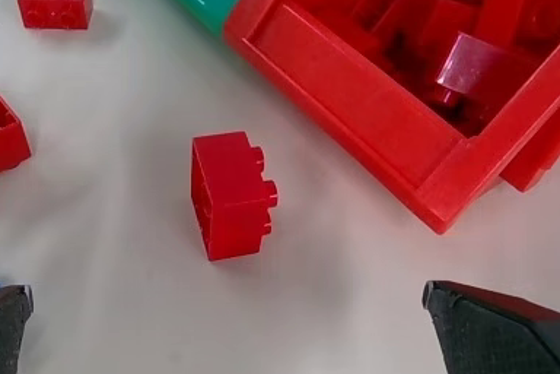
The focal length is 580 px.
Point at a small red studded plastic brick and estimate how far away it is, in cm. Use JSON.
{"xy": [53, 3], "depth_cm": 26.5}
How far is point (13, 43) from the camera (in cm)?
27.5
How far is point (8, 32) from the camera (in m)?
0.28
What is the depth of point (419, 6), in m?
0.23
